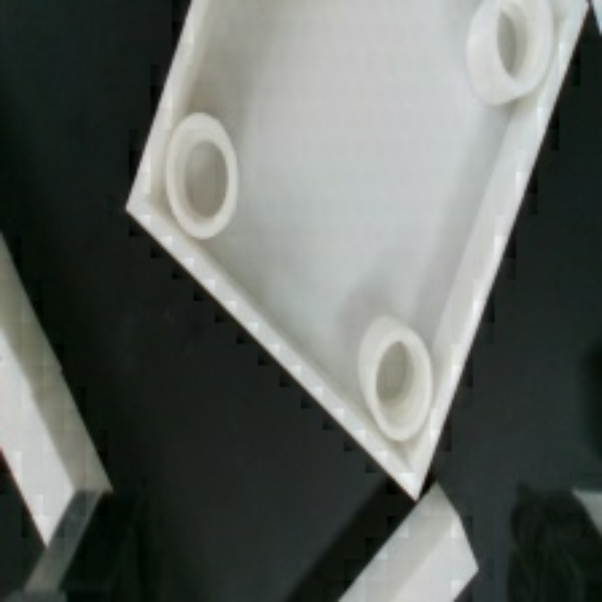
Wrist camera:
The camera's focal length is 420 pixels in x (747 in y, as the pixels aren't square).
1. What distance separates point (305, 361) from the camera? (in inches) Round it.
8 inches
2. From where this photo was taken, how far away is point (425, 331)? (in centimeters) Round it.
24 centimeters
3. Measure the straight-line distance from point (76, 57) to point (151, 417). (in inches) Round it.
4 inches
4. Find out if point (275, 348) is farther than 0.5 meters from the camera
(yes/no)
no
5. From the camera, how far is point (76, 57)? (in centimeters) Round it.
22 centimeters
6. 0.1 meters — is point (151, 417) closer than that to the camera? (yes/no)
no
